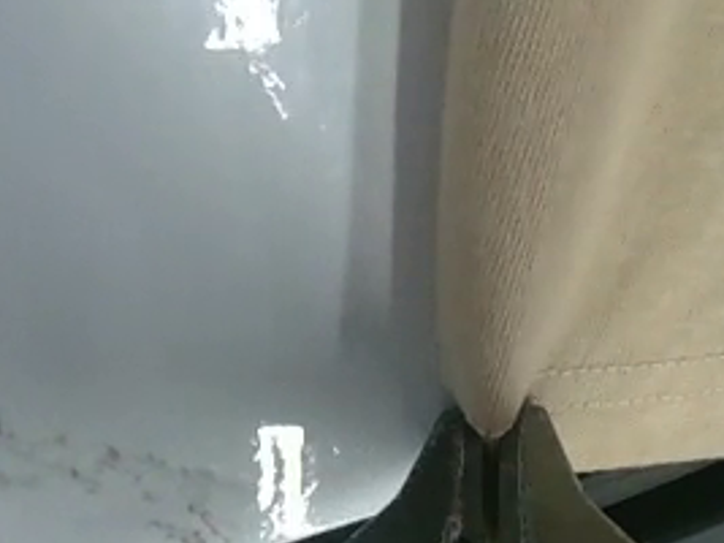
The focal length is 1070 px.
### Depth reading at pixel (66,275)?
11 centimeters

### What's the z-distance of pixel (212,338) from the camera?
13 centimeters

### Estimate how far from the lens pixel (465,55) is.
12 centimeters

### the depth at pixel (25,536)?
13 centimeters

